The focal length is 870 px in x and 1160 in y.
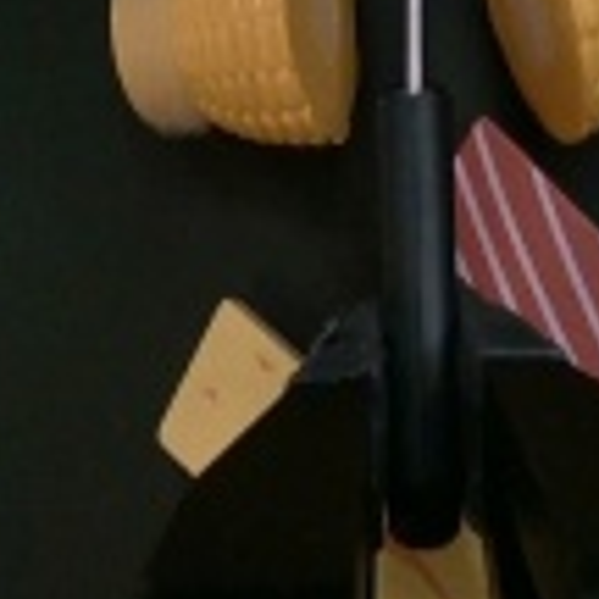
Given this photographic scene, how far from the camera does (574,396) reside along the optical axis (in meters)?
0.10

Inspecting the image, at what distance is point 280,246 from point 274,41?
1.60 inches

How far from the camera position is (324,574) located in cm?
7.9

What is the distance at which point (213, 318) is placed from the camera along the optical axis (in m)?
0.18

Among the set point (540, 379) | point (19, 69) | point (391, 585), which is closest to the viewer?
point (540, 379)

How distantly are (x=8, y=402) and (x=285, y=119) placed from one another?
0.263 feet

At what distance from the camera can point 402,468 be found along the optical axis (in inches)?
4.99

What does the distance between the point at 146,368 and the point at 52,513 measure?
3.0 cm

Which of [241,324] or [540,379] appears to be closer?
[540,379]

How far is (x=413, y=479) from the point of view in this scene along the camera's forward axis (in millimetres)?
126

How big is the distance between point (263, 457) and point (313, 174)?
0.08 metres

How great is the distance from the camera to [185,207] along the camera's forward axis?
18.1cm

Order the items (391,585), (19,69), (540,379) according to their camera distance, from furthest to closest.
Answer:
(19,69) → (391,585) → (540,379)

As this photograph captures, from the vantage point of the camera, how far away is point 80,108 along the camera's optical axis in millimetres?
189

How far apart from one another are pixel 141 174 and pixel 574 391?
0.357ft

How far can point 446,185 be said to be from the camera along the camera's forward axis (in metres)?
0.13

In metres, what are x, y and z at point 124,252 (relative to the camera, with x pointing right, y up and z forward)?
(-0.036, 0.007, 0.184)

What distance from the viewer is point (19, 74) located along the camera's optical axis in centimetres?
19.3

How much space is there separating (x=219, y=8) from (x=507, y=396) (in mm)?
74

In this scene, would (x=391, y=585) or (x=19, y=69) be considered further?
(x=19, y=69)

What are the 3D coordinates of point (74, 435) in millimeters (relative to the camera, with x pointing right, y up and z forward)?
(-46, -21, 184)

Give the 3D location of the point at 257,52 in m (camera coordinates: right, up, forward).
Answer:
(-0.007, 0.031, 0.144)
